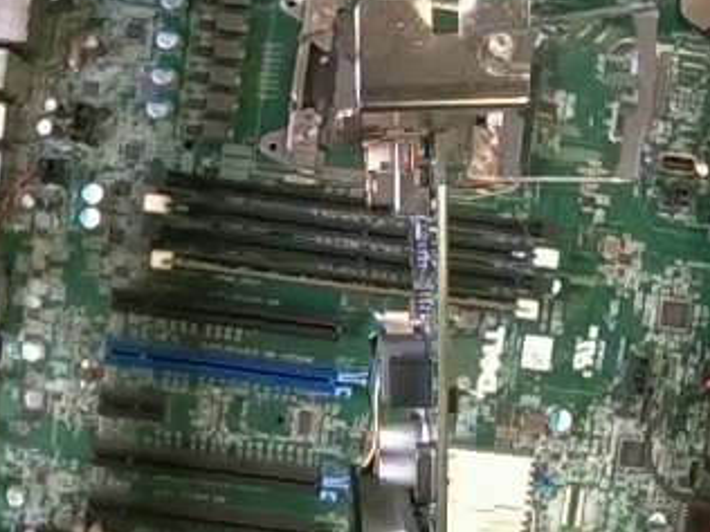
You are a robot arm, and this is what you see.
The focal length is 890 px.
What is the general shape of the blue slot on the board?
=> Long, narrow and straight
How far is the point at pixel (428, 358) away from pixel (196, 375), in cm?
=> 21.4 cm
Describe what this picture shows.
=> A close view of a green Dell circuit board with rows of slots and many small components, with metal and electronic parts in front of it.
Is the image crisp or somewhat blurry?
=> Somewhat blurry
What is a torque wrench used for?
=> It tightens bolts or nuts to a specific torque.
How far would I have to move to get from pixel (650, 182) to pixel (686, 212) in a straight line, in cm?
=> 1.8 cm
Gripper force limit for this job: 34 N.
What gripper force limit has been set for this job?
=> 34 N
